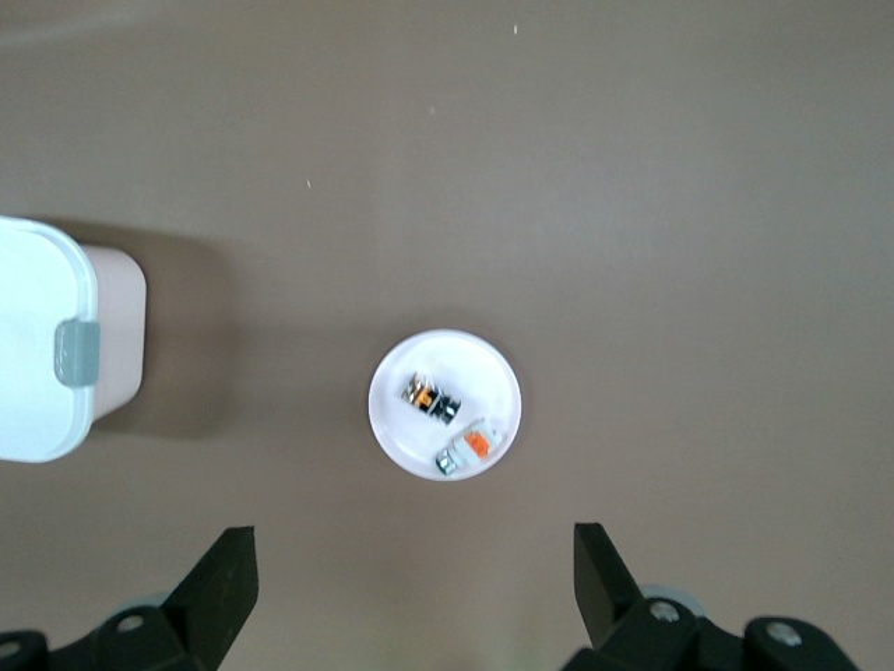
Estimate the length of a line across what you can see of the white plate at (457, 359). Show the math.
True span ~ 18.5 cm
Opposite edges: (369, 405), (521, 405)
Span in pixels = 521 - 369 = 152 px
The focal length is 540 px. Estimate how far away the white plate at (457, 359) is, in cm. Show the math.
Depth = focal length * true span / span in pixels = 540 * 18.5 / 152 = 65.7 cm
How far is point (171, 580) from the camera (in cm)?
71.7
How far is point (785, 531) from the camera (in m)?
0.679
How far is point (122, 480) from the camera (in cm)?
70.1
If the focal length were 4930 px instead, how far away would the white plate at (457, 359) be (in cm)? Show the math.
Depth = focal length * true span / span in pixels = 4930 * 18.5 / 152 = 600.0 cm
